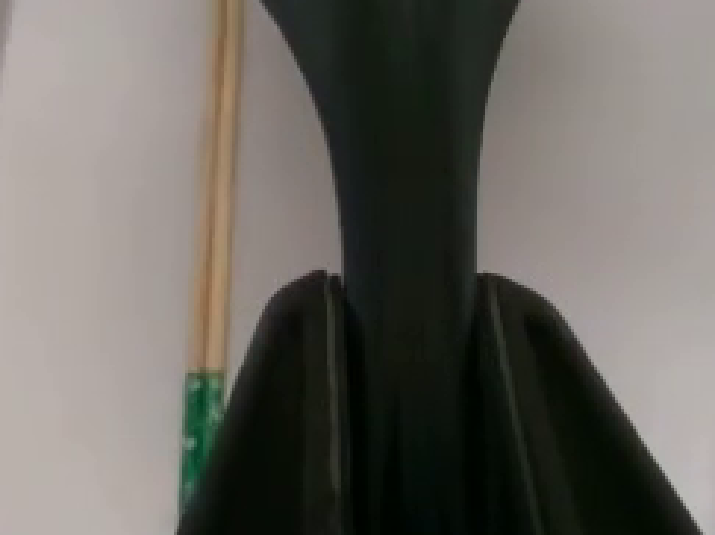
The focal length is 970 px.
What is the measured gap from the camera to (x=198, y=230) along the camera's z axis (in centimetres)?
38.0

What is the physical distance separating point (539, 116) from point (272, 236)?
0.365 feet

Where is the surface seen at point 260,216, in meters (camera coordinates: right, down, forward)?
(-0.038, -0.020, 0.380)

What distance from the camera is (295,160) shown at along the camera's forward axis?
0.380 meters

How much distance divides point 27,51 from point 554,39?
0.679 feet

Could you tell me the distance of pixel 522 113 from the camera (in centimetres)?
36.4

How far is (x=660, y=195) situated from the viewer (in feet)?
1.183

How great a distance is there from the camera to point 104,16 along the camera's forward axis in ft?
1.275

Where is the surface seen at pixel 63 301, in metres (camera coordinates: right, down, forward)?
(-0.119, 0.014, 0.387)

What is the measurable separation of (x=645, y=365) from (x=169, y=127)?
0.206 meters

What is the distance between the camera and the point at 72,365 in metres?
0.386

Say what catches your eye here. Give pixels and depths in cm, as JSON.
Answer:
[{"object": "chopsticks", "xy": [216, 186], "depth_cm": 38.2}]

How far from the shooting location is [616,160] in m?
0.362

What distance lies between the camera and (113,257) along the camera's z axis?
386 millimetres
